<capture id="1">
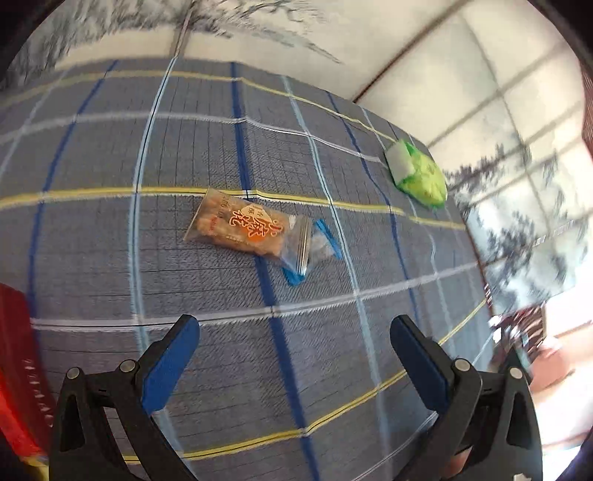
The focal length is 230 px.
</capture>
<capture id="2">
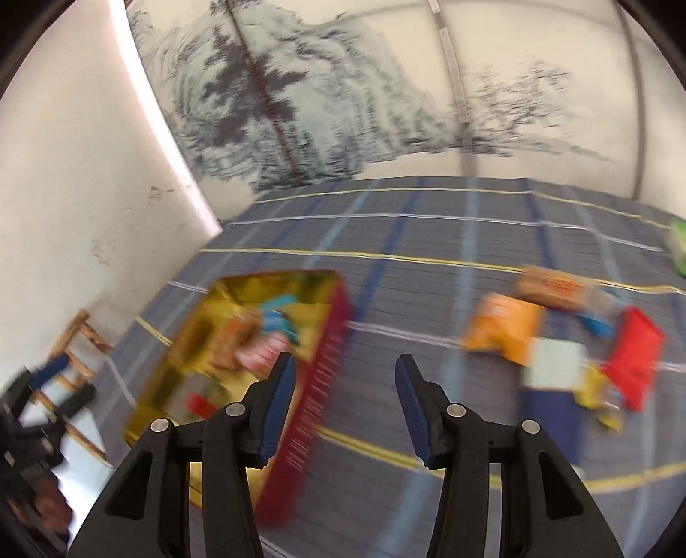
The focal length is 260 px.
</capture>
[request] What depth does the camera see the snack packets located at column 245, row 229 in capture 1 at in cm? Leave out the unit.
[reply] 17.6
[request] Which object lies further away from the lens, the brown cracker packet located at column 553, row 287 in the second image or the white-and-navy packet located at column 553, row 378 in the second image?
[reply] brown cracker packet
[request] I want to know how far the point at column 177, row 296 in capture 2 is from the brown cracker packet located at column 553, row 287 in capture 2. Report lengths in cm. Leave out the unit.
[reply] 56.5
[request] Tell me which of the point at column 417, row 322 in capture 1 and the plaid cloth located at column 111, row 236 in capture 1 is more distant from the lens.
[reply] point at column 417, row 322 in capture 1
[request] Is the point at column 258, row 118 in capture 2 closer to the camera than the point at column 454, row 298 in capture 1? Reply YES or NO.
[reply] NO
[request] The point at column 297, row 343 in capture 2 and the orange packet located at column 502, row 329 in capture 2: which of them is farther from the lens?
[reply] point at column 297, row 343 in capture 2
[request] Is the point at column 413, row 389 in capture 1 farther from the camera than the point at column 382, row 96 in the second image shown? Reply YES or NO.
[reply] NO
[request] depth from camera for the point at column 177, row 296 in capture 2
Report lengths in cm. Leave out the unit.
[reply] 42.5
